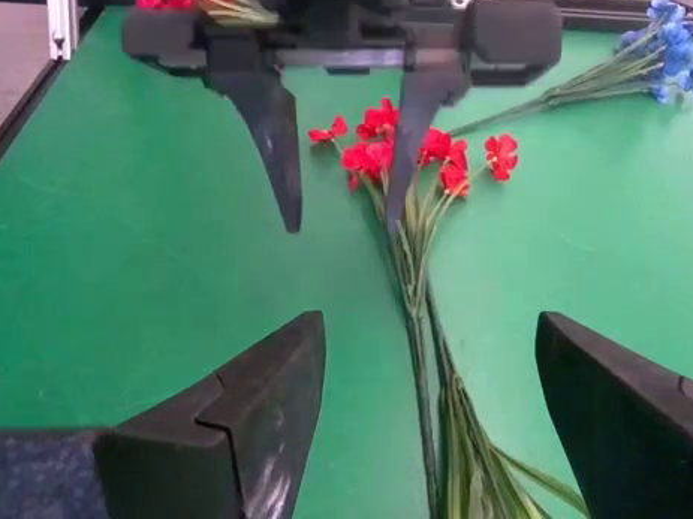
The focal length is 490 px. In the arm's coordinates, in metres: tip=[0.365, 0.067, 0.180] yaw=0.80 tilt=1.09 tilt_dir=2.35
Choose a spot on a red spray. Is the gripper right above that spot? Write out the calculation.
Red spray: pixel (437, 144)
Going straight down, the gripper lands: below the picture
Gap right in the picture ≈ 0.034 m
Gap up in the picture ≈ 0.265 m
Picture right, in the arm's axes = (cos(yaw), sin(yaw)) = (cos(0.80), sin(0.80)) = (0.697, 0.717)
Picture up, in the arm's axes = (-sin(yaw), cos(yaw)) = (-0.717, 0.697)
Move = gap right * picture right + gap up * picture up = 0.034 * (0.697, 0.717) + 0.265 * (-0.717, 0.697) = (-0.166, 0.209) m
New position = tip + move = (0.365, 0.067) + (-0.166, 0.209) = (0.199, 0.276) m
Length of the move = sqrt((-0.166)^2 + 0.209^2) = 0.267 m
Lined up (within 0.02 m)? 0.267 >= 0.02, so no
